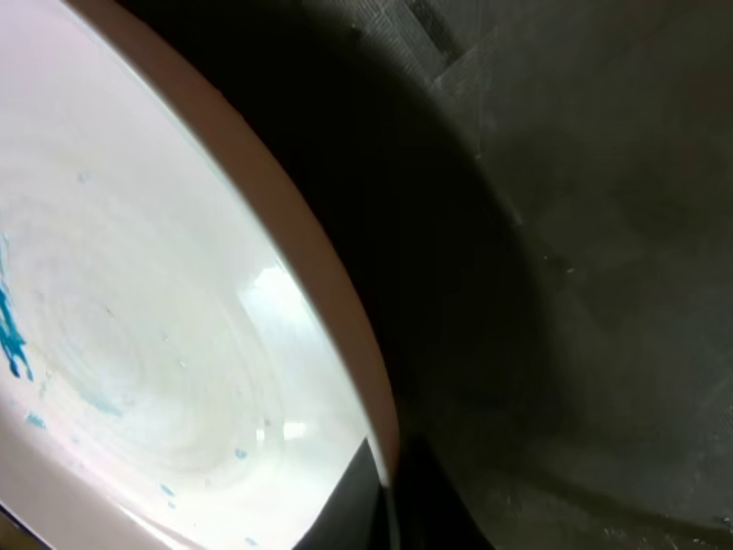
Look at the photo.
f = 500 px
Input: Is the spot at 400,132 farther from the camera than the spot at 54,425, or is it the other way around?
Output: spot at 54,425
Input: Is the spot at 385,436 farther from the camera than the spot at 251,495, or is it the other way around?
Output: spot at 251,495
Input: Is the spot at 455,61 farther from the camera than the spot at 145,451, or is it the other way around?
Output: spot at 145,451
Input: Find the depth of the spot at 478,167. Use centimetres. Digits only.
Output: 7.7
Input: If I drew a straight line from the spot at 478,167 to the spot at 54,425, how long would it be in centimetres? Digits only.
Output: 15.5
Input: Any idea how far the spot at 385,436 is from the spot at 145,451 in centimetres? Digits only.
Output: 9.5
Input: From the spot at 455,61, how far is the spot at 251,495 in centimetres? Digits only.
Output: 11.3
